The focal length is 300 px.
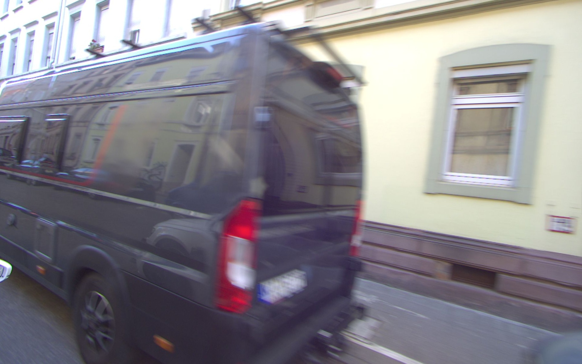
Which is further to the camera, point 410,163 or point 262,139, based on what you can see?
point 410,163

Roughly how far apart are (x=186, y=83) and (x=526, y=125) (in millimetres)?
4600

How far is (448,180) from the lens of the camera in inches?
190

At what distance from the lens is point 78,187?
239cm

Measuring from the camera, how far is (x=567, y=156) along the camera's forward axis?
3976 millimetres

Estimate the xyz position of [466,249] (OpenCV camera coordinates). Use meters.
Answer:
(2.54, 0.84, 4.37)

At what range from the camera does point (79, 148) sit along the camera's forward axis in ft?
8.15

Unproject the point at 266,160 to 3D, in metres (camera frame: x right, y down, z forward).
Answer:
(-0.14, -0.16, 1.68)

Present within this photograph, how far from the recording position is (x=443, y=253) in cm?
451

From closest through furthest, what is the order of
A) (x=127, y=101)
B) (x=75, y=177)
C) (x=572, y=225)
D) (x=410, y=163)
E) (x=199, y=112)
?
(x=199, y=112)
(x=127, y=101)
(x=75, y=177)
(x=572, y=225)
(x=410, y=163)

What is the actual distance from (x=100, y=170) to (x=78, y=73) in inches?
40.2

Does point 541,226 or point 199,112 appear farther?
point 541,226

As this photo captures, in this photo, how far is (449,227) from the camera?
464 centimetres

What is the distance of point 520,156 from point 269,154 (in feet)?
14.2

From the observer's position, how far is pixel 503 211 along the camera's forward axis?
428cm

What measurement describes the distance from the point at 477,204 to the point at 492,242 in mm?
552

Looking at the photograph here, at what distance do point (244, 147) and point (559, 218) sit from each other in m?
4.61

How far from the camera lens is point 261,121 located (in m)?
1.56

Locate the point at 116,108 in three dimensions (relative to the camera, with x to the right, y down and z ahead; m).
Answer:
(-1.33, -0.59, 2.26)

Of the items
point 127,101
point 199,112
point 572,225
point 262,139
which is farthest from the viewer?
point 572,225

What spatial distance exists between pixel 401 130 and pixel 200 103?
4.16 m

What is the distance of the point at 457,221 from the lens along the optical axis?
15.0 feet
